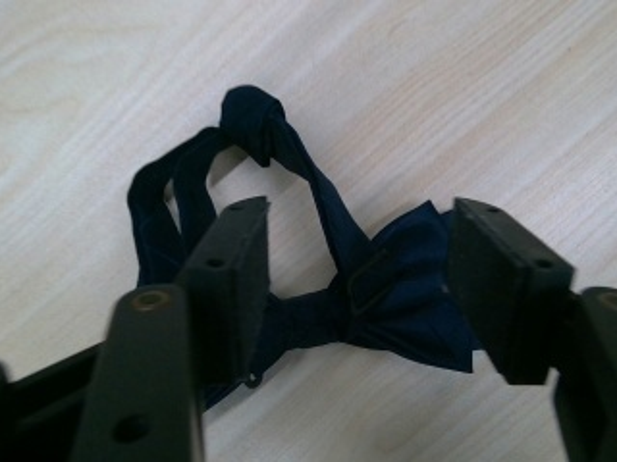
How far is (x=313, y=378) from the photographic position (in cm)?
14.4

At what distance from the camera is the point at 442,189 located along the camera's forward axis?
0.144 m

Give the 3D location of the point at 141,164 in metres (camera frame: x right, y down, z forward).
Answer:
(-0.058, -0.023, 0.149)

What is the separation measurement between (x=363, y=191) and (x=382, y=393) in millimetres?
70

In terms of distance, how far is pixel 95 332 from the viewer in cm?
14.8

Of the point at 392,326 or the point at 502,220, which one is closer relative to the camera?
the point at 502,220

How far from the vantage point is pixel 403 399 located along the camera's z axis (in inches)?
5.59

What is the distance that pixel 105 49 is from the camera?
151 mm

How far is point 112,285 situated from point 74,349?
0.025 m

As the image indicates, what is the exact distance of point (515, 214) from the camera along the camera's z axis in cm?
14.2

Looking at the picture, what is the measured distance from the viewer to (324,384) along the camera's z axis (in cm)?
14.3

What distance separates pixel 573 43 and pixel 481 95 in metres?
0.039

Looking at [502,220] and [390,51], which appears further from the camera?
[390,51]

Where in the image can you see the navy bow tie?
[376,289]

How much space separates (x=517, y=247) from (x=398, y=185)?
0.069 metres

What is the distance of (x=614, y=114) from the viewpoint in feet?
0.466

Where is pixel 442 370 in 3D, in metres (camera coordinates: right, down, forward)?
(0.046, 0.048, 0.142)
